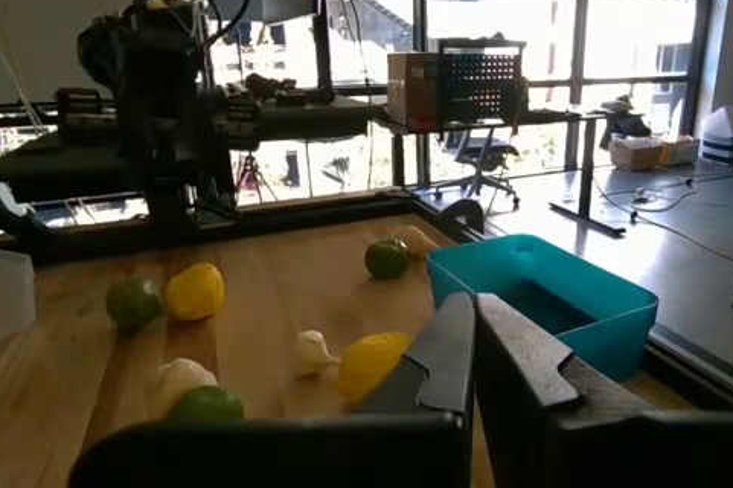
To measure how far the yellow lemon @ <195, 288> is from the gripper, holding the tape's zero end at the yellow lemon, which way would the tape run as seen from the camera, right or left?
[1] right
[2] left
1
If this image were split down the middle into two tiles, which tile would lack the yellow lemon, right or left?
[1] right
[2] left
1
Where should a highlight box go to cover the blue bin @ <492, 264>, right or left?
[1] right
[2] left
1
